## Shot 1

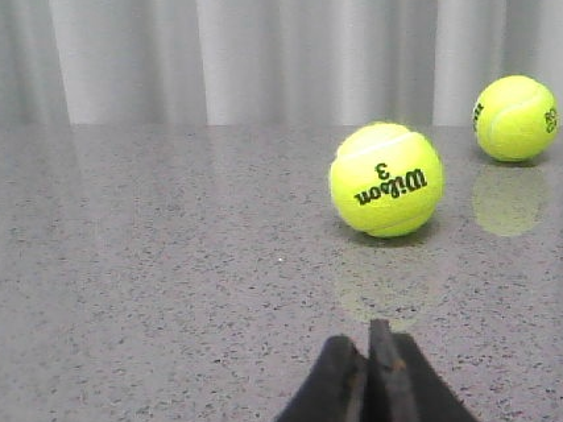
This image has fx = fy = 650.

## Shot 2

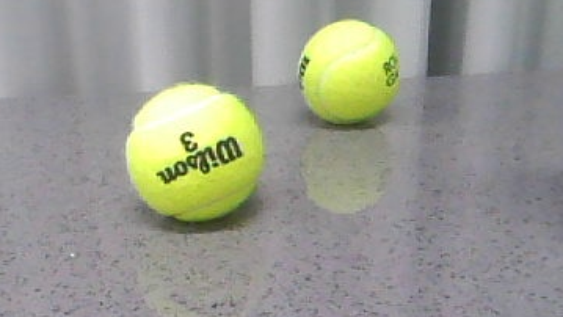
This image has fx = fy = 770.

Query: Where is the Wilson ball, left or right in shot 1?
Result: Right.
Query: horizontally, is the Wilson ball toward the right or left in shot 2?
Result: Left.
